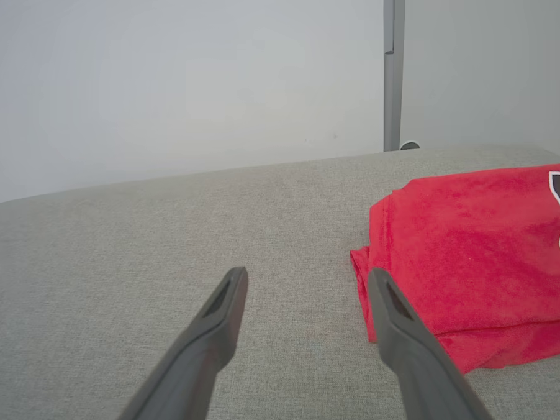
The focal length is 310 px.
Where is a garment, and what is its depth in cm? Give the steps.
Location: (505, 244)
Endpoints: (503, 169), (536, 359)
Apparent size = sqrt((536 - 503)^2 + (359 - 169)^2) = 193 px
True size ≈ 14.8 cm
Distance from the camera = focal length * true size / apparent size = 310 * 14.8 / 193 = 23.8 cm
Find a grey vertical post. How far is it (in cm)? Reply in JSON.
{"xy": [394, 92], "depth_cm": 62.7}
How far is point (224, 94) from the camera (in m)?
0.602
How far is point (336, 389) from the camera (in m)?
0.205
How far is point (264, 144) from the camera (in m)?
0.666
